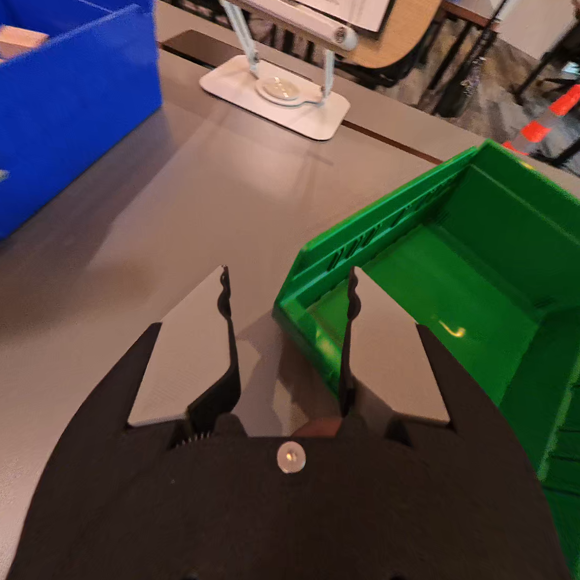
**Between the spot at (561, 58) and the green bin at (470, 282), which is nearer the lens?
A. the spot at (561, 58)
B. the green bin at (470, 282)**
B

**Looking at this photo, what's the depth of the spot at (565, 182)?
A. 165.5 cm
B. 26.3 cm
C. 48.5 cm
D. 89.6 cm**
C

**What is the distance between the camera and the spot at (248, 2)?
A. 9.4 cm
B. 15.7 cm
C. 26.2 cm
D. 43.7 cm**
C

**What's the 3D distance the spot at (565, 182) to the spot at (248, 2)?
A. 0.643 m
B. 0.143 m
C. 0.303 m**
A

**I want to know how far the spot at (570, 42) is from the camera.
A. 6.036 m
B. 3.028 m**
B

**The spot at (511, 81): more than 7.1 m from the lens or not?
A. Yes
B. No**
B

